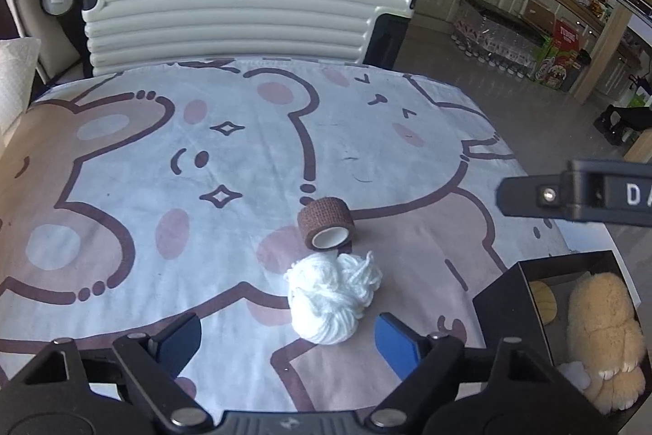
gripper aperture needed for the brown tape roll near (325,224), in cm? Around 4.2 cm.
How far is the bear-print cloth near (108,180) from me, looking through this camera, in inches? Around 11.9 in.
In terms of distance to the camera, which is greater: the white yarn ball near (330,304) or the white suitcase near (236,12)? The white suitcase.
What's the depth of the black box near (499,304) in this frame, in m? Around 0.240 m.
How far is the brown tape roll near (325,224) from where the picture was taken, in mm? Around 253 mm.
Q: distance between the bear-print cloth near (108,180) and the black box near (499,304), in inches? Around 14.9 in.
